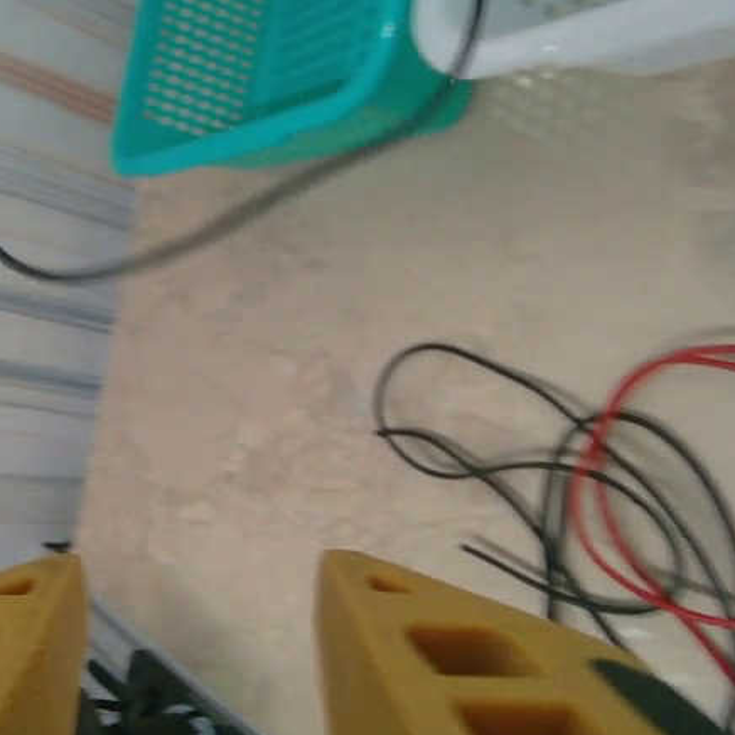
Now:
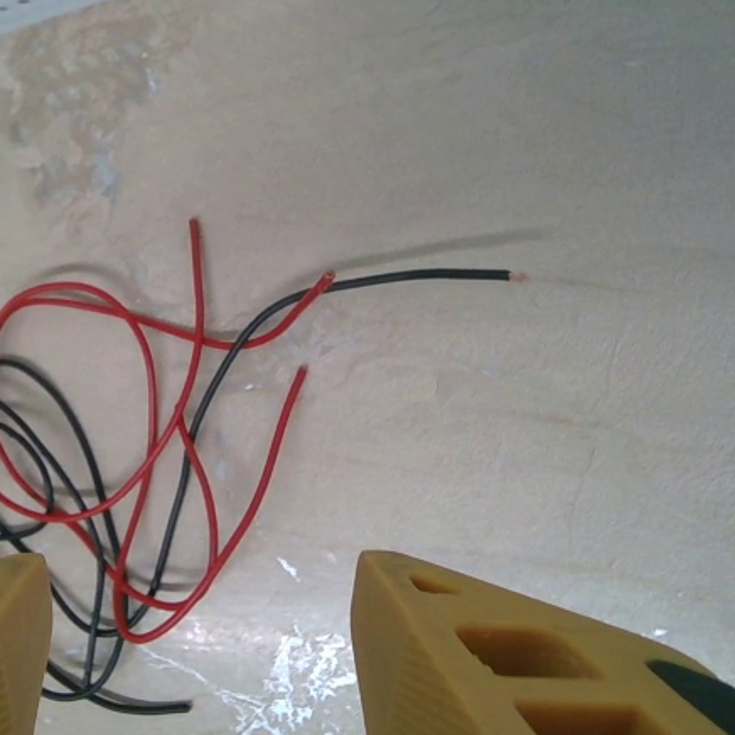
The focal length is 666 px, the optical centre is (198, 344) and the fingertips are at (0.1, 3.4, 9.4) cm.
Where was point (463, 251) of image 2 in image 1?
out of view
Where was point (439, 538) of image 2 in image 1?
out of view
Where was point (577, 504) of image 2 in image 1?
out of view
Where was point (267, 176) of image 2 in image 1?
out of view
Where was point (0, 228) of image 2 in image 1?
[650, 272]
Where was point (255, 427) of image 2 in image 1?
out of view
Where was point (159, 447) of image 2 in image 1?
out of view
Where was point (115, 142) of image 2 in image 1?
out of view
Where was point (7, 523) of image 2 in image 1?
[589, 590]
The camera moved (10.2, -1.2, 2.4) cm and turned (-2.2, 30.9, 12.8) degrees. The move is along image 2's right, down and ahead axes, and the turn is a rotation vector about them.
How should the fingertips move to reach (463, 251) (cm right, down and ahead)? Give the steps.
In image 1: out of view, so can't triangulate
Depth by eye ≈ 22.3 cm
Right of the camera = (x − centre x) × depth ÷ focal length = (463 − 198) × 22.3 ÷ 666 = 8.9 cm
Down from the camera = (y − centre y) × depth ÷ focal length = (251 − 344) × 22.3 ÷ 666 = -3.1 cm
Offset = (right, down, depth) − fingertips = (8.9, -3.1, 22.3) − (0.1, 3.4, 9.4) = (8.8, -6.5, 12.9) cm
Would closing now pinch that exact spot? no
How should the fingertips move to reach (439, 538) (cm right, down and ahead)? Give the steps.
In image 1: out of view, so can't triangulate
Depth by eye ≈ 22.7 cm
Right of the camera = (x − centre x) × depth ÷ focal length = (439 − 198) × 22.7 ÷ 666 = 8.2 cm
Down from the camera = (y − centre y) × depth ÷ focal length = (538 − 344) × 22.7 ÷ 666 = 6.6 cm
Offset = (right, down, depth) − fingertips = (8.2, 6.6, 22.7) − (0.1, 3.4, 9.4) = (8.1, 3.2, 13.3) cm
Would closing now pinch that exact spot? no
